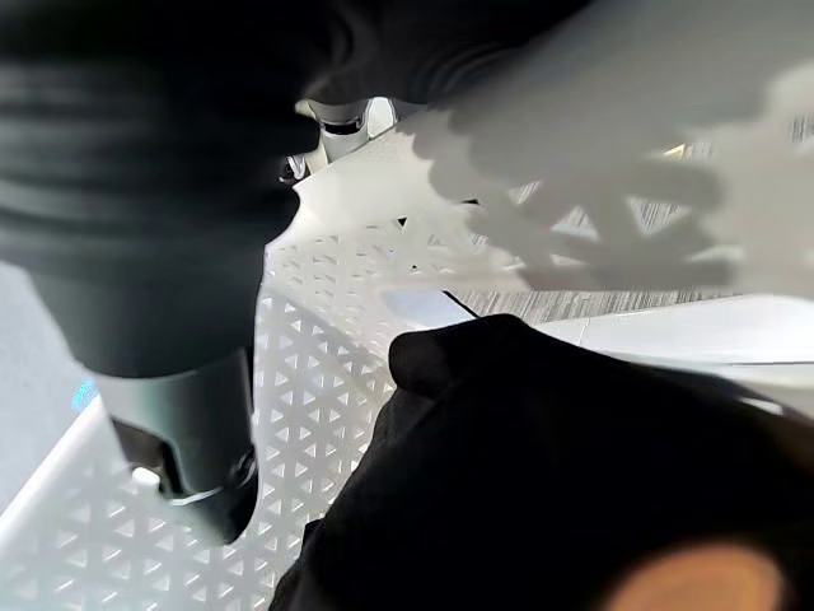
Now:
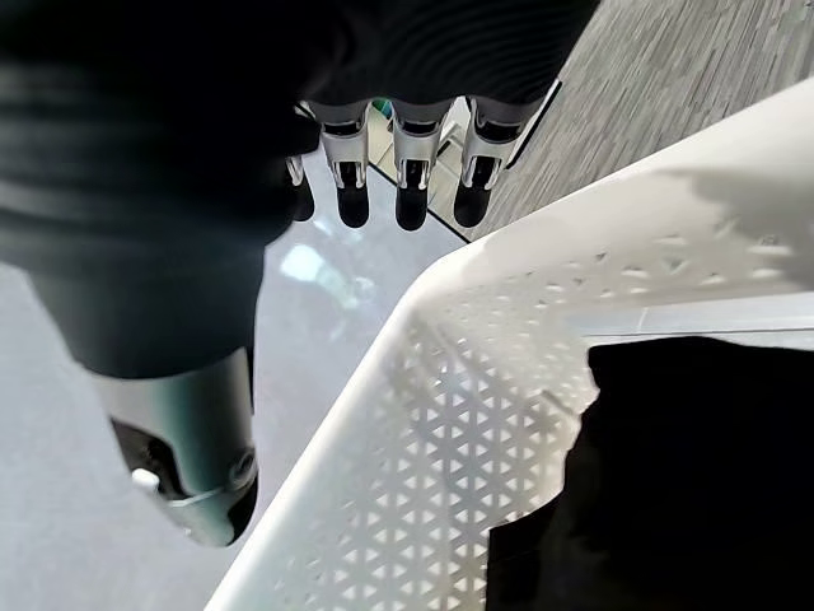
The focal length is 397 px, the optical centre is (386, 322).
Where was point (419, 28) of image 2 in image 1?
on the gripper
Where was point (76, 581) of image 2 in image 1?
out of view
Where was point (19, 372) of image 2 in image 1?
out of view
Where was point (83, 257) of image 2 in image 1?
on the gripper
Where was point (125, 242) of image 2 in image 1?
on the gripper
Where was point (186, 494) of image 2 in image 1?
on the gripper
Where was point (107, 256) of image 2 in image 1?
on the gripper
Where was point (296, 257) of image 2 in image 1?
hidden
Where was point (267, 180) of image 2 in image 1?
on the gripper
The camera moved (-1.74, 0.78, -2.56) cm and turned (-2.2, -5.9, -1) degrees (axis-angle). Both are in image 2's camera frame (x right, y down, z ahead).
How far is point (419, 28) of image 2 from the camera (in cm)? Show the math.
Match in image 1: it moves with the camera, so can't triangulate
Depth: about 7.0 cm
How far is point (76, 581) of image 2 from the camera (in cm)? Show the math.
Match in image 1: out of view, so can't triangulate
Depth: about 39.2 cm
